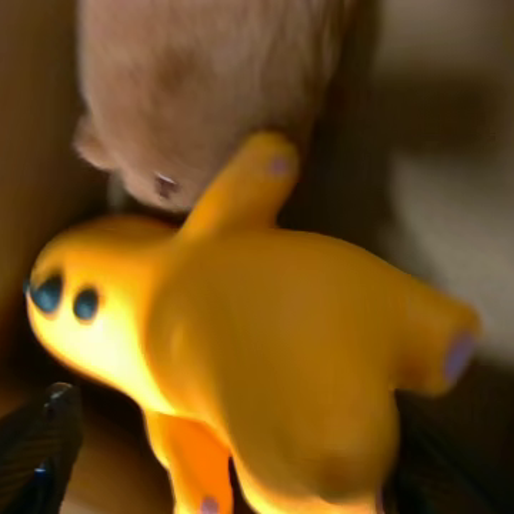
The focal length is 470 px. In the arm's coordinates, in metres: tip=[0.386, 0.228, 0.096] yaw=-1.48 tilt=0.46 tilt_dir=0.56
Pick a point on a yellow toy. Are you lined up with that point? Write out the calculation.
Yellow toy: at (233, 316)
Where the gripper would land: (223, 425)
Gap right in the picture ≈ 0.002 m
Gap up in the picture ≈ 0.022 m
Picture right, in the arm's axes = (cos(yaw), sin(yaw)) = (cos(-1.48), sin(-1.48)) = (0.091, -0.996)
Picture up, in the arm's axes = (-sin(yaw), cos(yaw)) = (0.996, 0.091)
Move = gap right × picture right + gap up × picture up = 0.002 × (0.091, -0.996) + 0.022 × (0.996, 0.091) = (0.022, 0.000) m
New position = tip + move = (0.386, 0.228) + (0.022, 0.000) = (0.408, 0.228) m
Distance to move = √(0.022² + 0.000²) = 0.022 m
Lined up (within 0.02 m)? 0.022 ≥ 0.02, so no
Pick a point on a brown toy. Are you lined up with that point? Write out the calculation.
Brown toy: at (207, 70)
Where the gripper would land: (223, 425)
Gap right in the picture ≈ -0.011 m
Gap up in the picture ≈ 0.082 m
Picture right, in the arm's axes = (cos(yaw), sin(yaw)) = (cos(-1.48), sin(-1.48)) = (0.091, -0.996)
Picture up, in the arm's axes = (-sin(yaw), cos(yaw)) = (0.996, 0.091)
Move = gap right × picture right + gap up × picture up = -0.011 × (0.091, -0.996) + 0.082 × (0.996, 0.091) = (0.081, 0.018) m
New position = tip + move = (0.386, 0.228) + (0.081, 0.018) = (0.467, 0.246) m
Distance to move = √(0.081² + 0.018²) = 0.083 m
Lined up (within 0.02 m)? 0.083 ≥ 0.02, so no
